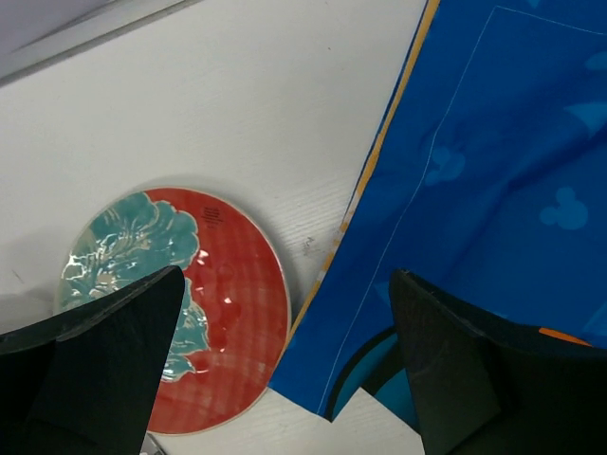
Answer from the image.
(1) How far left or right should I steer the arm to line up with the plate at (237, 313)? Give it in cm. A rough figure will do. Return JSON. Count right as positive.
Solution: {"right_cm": -5}
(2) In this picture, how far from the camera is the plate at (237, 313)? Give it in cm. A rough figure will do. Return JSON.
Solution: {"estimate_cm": 33}
